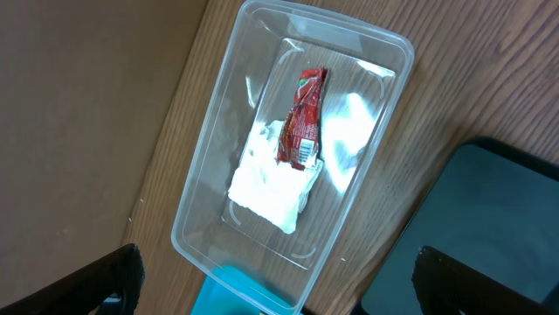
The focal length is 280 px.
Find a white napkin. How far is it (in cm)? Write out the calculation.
Pixel: (271, 186)
Opposite edges: (241, 158), (310, 188)
Apparent size = sqrt((310 - 241)^2 + (188 - 158)^2) = 75 px
Real size: about 11.2 cm
Distance = focal length * real size / apparent size = 280 * 11.2 / 75 = 41.8 cm
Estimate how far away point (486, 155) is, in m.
0.309
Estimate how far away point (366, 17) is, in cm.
34.5
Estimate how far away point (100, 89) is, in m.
0.355
